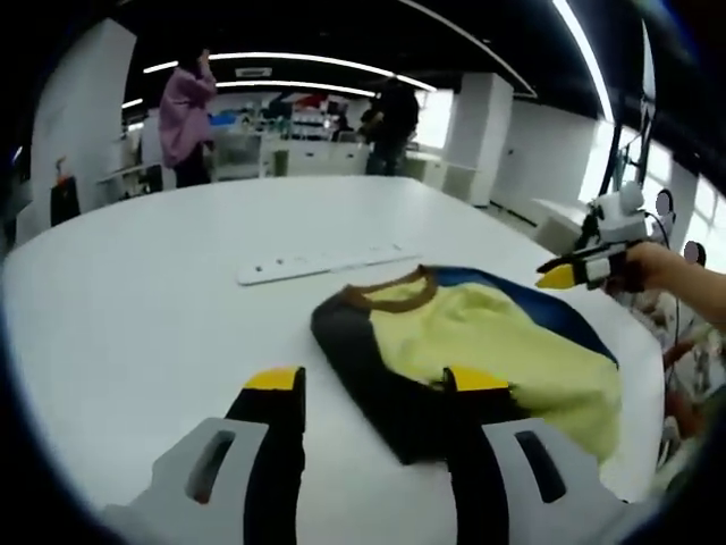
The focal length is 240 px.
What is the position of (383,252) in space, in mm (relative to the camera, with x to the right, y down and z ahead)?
(18, -23, 394)

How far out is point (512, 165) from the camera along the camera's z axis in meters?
4.063

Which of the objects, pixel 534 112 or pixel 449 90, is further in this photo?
pixel 449 90

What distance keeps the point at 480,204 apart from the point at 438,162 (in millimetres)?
1908

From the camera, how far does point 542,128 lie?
10.713 feet

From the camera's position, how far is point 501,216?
390.7 centimetres

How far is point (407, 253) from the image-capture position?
0.400 metres

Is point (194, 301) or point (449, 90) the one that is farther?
point (449, 90)

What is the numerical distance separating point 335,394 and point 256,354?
8.1cm

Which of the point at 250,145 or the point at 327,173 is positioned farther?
the point at 327,173

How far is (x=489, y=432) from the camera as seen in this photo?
0.176 ft

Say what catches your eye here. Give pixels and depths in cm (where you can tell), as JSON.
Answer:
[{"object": "garment", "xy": [488, 352]}, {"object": "white table", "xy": [136, 295]}, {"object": "flat white strip", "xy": [323, 261], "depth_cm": 34.3}]

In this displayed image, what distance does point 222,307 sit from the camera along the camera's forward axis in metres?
0.231

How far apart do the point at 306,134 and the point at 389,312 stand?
5685 millimetres

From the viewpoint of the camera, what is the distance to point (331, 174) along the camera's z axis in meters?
2.169

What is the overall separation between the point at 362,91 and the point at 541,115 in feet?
14.273

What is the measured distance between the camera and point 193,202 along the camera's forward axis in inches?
19.30

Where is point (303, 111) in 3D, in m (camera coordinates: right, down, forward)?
(-1.627, -3.635, 4.637)
